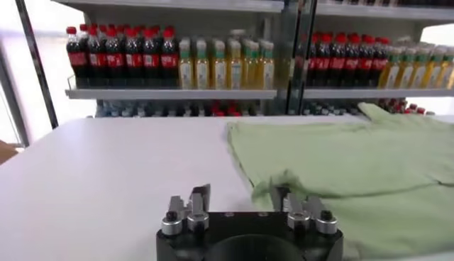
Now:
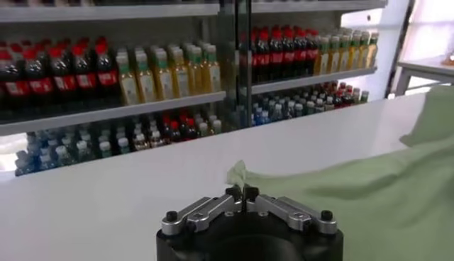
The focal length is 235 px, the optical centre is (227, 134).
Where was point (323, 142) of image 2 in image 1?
[369, 141]
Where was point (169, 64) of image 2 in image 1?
[225, 56]
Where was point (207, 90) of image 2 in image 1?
[258, 86]
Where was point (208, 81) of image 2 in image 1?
[261, 77]
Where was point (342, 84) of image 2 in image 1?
[412, 105]
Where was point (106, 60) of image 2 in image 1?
[170, 45]
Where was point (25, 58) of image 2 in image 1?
[107, 36]
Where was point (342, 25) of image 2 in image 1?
[422, 40]
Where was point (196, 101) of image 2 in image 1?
[246, 96]
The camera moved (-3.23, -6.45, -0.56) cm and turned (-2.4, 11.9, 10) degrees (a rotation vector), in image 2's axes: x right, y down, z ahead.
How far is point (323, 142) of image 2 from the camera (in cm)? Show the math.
In image 1: (369, 141)
Lens distortion: small
Corrected for the turn = (369, 141) rotated by (2.4, -11.9, -10) degrees = (308, 112)
Shift in y = 112 - 142 = -30 px
Pixels from centre = 112 - 134 = -22 px
Depth = (focal length * move down - pixels from centre * move ahead) / shift = (235 * (-6.45) - (-22) * (-0.56)) / (-30) = (-1515.75 - 12.32) / (-30) = -1528.07 / (-30) = 50.9 cm
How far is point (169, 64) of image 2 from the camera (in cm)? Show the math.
In image 1: (225, 56)
Lens distortion: small
Corrected for the turn = (225, 56) rotated by (2.4, -11.9, -10) degrees = (160, 48)
Shift in y = 48 - 64 = -16 px
Pixels from centre = 48 - 134 = -86 px
Depth = (focal length * move down - pixels from centre * move ahead) / shift = (235 * (-6.45) - (-86) * (-0.56)) / (-16) = (-1515.75 - 48.16) / (-16) = -1563.91 / (-16) = 97.7 cm
